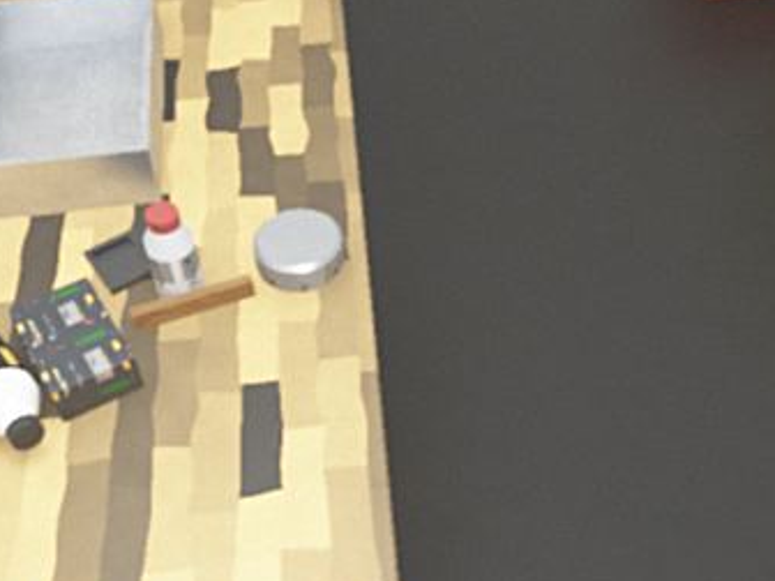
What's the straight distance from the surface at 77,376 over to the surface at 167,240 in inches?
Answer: 5.8 inches
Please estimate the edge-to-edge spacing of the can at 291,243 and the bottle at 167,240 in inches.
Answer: 2.0 inches
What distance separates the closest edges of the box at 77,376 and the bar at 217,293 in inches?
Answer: 0.7 inches
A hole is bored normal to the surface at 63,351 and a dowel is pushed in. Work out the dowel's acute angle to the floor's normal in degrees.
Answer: 0°
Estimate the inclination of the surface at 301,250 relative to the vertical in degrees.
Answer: 90°
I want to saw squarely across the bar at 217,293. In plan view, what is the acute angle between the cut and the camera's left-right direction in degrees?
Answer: 71°
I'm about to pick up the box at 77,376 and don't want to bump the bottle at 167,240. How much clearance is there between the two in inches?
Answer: 2.2 inches
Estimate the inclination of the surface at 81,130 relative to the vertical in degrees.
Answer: 90°
